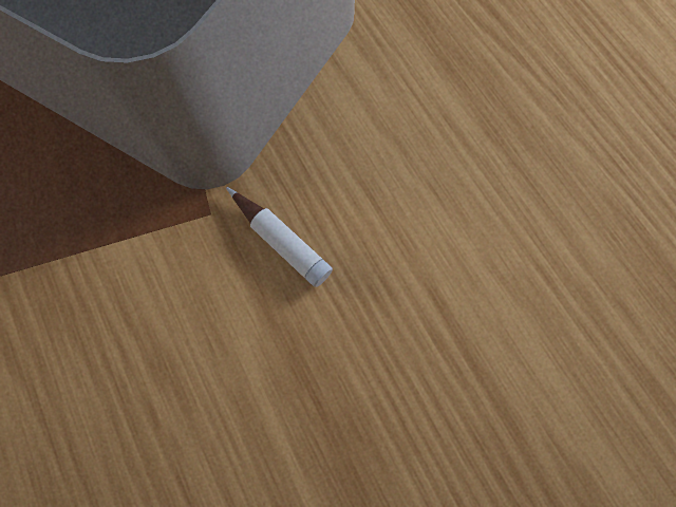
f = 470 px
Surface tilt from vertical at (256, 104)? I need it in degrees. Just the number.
0
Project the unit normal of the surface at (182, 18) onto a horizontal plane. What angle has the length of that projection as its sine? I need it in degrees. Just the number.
0
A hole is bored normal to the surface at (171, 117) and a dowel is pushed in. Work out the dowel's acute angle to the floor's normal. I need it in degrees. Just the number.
90
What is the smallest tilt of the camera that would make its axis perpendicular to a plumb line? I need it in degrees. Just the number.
72
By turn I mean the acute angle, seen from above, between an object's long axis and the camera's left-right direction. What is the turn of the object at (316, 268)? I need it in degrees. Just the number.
44
